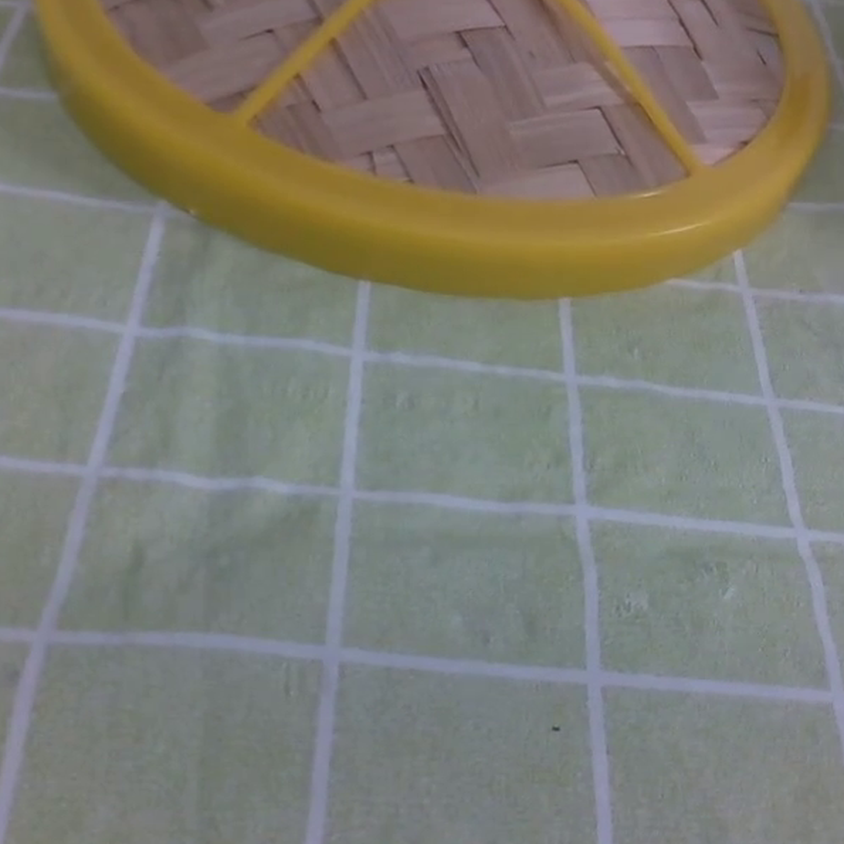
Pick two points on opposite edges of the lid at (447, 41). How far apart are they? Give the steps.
Actual span ≈ 17.8 cm
Endpoints: (128, 41), (776, 41)
Apparent span = 776 - 128 = 648 px
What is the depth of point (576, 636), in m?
0.235
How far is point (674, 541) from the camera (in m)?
0.256
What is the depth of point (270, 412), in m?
0.256
